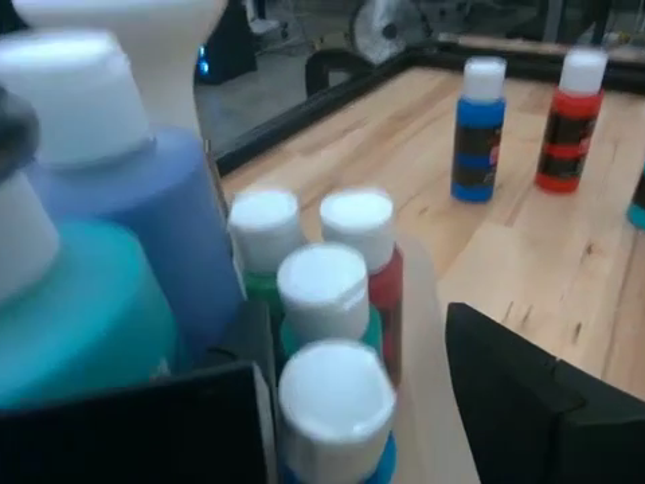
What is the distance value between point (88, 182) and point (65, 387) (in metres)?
0.053

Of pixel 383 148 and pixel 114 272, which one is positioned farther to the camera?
pixel 383 148

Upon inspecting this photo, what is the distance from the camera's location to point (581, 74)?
0.898ft

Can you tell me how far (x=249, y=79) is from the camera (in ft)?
11.427

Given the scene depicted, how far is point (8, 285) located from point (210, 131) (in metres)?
2.821

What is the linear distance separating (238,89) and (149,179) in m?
3.454

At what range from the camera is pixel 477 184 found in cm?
31.8

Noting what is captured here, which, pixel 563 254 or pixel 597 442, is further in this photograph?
pixel 563 254

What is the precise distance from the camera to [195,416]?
4.9 cm

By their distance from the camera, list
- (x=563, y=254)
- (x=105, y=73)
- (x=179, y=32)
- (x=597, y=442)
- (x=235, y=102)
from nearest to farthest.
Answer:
(x=597, y=442) < (x=105, y=73) < (x=179, y=32) < (x=563, y=254) < (x=235, y=102)

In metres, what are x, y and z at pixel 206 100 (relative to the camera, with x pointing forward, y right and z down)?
(3.195, -0.816, -1.007)

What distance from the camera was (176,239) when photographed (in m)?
0.112

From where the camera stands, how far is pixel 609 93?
0.477 m

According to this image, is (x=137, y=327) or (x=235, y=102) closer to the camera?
(x=137, y=327)

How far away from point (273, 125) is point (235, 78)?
11.053 ft

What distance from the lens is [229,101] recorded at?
3.127 metres

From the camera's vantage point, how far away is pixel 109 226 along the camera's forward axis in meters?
0.094

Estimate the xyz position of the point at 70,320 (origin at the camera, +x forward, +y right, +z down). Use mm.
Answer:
(71, -39, 12)

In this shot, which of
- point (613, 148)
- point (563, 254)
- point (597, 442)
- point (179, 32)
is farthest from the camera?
point (613, 148)

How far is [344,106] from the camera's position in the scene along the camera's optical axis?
1.704 ft

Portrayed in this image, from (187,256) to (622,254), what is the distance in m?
0.271

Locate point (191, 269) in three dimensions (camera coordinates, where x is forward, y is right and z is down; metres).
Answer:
(0.117, -0.034, 0.007)

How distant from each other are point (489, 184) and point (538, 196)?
0.139 feet
